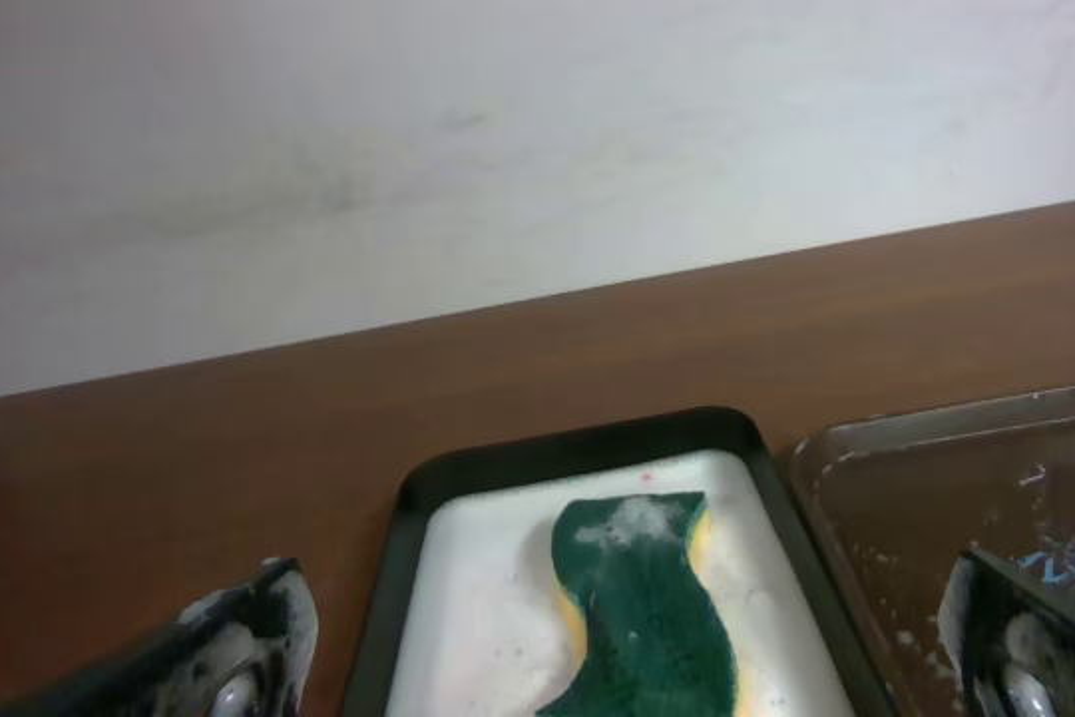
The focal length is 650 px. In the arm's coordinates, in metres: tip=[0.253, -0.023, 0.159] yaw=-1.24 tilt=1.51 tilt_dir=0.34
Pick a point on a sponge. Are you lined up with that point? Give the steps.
Sponge: pixel (642, 608)
Spot straight below the gripper: below the picture
Gap right in the picture ~ -0.014 m
Gap up in the picture ~ 0.110 m
Picture right, in the arm's axes = (cos(yaw), sin(yaw)) = (cos(-1.24), sin(-1.24)) = (0.325, -0.946)
Picture up, in the arm's axes = (-sin(yaw), cos(yaw)) = (0.946, 0.325)
Move = gap right * picture right + gap up * picture up = -0.014 * (0.325, -0.946) + 0.110 * (0.946, 0.325) = (0.100, 0.049) m
Target = tip + move = (0.253, -0.023) + (0.100, 0.049) = (0.353, 0.026) m
Distance to move = sqrt(0.100**2 + 0.049**2) = 0.111 m
Lined up (within 0.02 m)? 0.111 >= 0.02, so no
